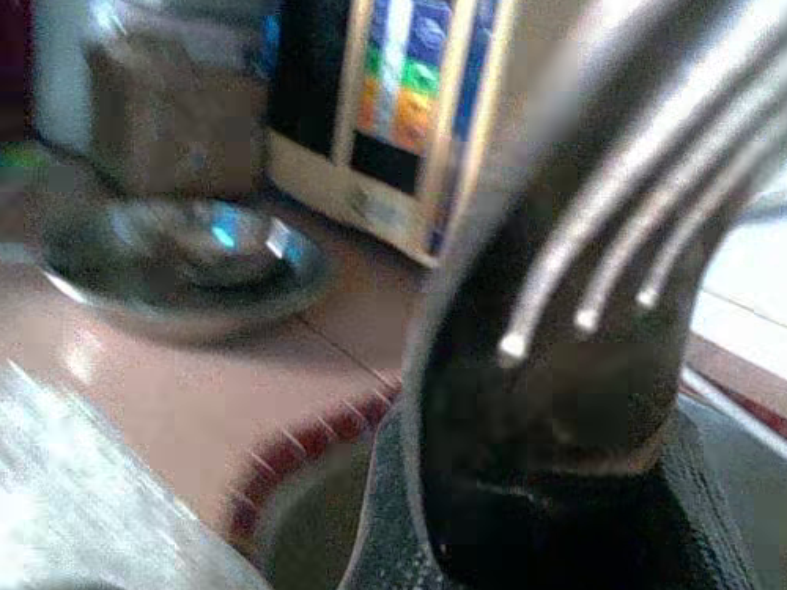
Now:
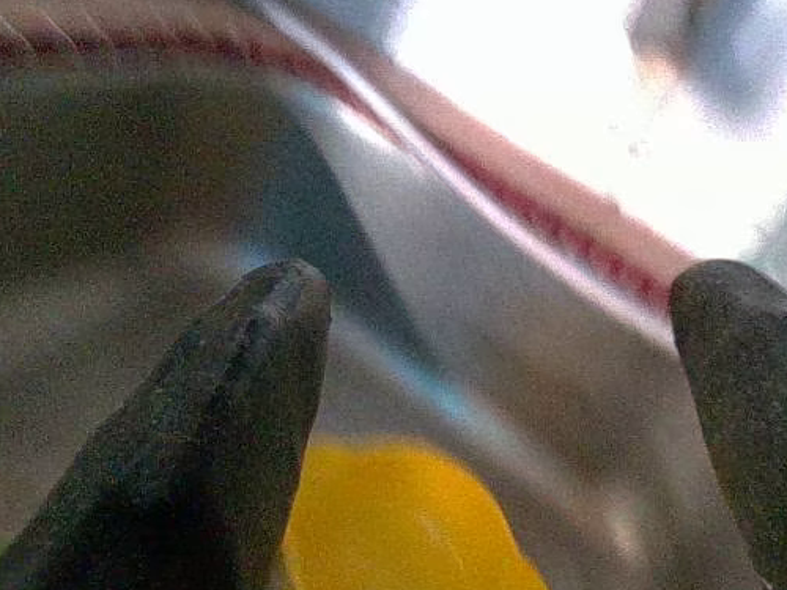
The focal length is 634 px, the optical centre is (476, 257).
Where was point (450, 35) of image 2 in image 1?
[717, 296]
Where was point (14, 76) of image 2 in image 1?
hidden
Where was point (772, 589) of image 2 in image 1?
on the gripper
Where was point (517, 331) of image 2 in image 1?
out of view
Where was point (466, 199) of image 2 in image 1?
[777, 451]
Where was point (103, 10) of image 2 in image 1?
hidden
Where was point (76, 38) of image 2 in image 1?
hidden
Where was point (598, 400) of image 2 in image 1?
out of view
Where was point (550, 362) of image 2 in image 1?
out of view
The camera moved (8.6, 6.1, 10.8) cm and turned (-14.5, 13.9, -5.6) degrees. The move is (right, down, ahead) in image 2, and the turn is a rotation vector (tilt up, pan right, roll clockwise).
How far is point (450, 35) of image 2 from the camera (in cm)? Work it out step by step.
Match in image 1: (717, 296)
Lens distortion: small
Without the rotation = (717, 296) rotated by (14.5, -13.9, 5.6) degrees = (557, 151)
Disparity in y = 151 - 35 = 116 px
Pixels from centre = 151 - 257 = -106 px
Depth = (focal length * move down - pixels from centre * move ahead) / disparity = (634 * 6.1 - (-106) * 10.8) / 116 = (3867.4 - (-1144.8)) / 116 = 5012.2 / 116 = 43.2 cm
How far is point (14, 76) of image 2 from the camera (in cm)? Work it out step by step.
Match in image 1: hidden, so can't triangulate
Depth ~ 26.9 cm
